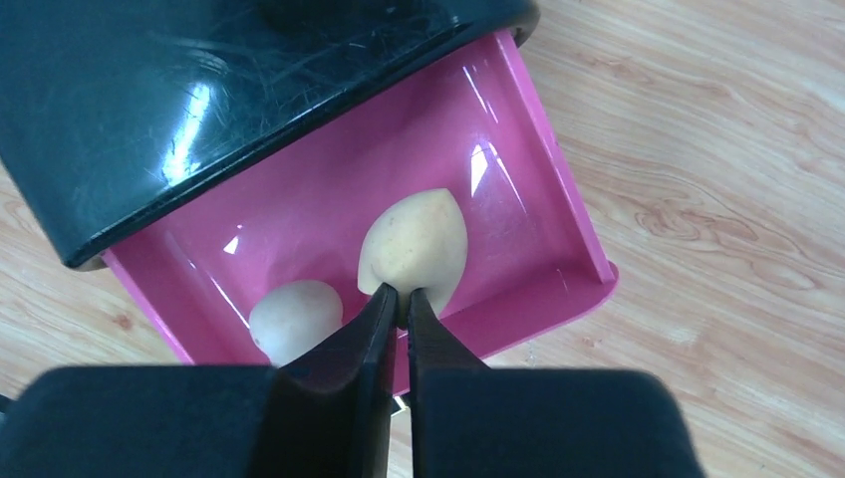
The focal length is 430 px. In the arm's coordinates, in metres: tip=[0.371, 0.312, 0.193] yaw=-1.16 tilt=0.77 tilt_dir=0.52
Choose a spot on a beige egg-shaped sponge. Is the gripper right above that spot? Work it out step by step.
Beige egg-shaped sponge: at (420, 243)
Spot straight below the gripper: (436, 240)
Gap right in the image ≈ 0.008 m, ignoring height (the point only appears left of the landing spot because of the viewpoint)
Gap up in the image ≈ 0.018 m
Image right, in the arm's axes = (cos(yaw), sin(yaw)) = (cos(-1.16), sin(-1.16)) = (0.399, -0.917)
Image up, in the arm's axes = (-sin(yaw), cos(yaw)) = (0.917, 0.399)
Move = gap right × image right + gap up × image up = 0.008 × (0.399, -0.917) + 0.018 × (0.917, 0.399) = (0.020, 0.000) m
New position = tip + move = (0.371, 0.312) + (0.020, 0.000) = (0.391, 0.312) m
Length of the move = √(0.020² + 0.000²) = 0.02000 m
Lined up (within 0.02 m)? 0.02000 ≥ 0.02, so no
